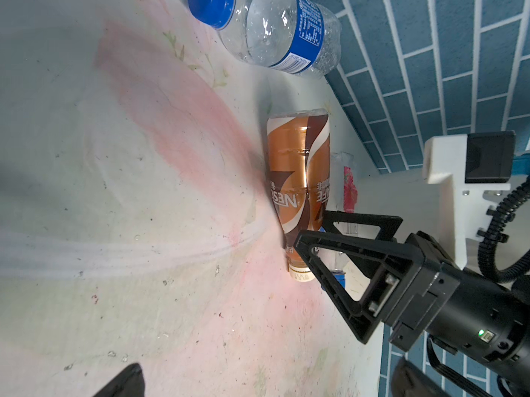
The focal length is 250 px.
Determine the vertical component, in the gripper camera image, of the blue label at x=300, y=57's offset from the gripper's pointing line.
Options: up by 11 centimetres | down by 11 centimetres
up by 11 centimetres
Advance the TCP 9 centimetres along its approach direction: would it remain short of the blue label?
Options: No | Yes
Yes
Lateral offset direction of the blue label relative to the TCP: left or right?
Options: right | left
right
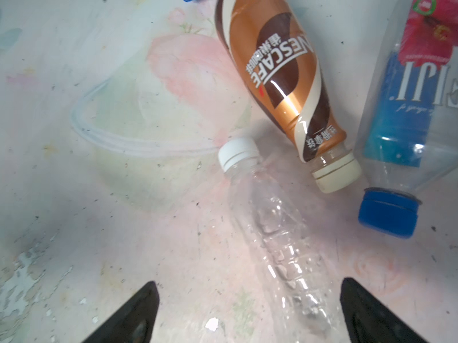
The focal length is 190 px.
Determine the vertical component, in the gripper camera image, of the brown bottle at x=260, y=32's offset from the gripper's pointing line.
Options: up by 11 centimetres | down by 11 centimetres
up by 11 centimetres
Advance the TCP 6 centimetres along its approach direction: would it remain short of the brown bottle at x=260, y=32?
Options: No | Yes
Yes
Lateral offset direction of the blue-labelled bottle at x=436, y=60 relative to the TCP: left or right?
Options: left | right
right
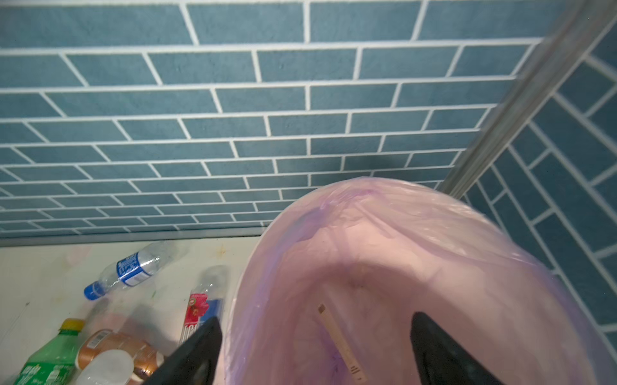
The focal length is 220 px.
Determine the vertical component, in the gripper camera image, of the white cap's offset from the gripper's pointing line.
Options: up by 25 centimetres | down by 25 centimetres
down by 25 centimetres
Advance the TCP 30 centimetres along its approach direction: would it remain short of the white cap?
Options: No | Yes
No
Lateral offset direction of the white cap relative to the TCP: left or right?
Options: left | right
left
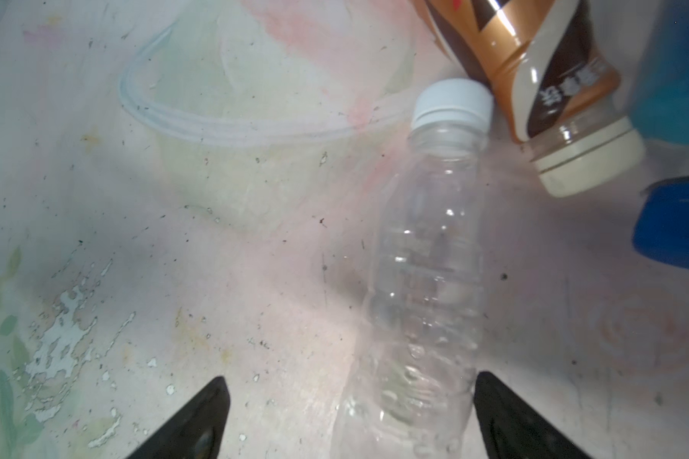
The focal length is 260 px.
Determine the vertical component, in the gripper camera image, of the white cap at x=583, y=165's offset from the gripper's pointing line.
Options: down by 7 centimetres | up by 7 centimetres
up by 7 centimetres
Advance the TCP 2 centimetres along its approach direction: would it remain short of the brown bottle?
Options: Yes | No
Yes
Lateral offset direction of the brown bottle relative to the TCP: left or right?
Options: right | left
right
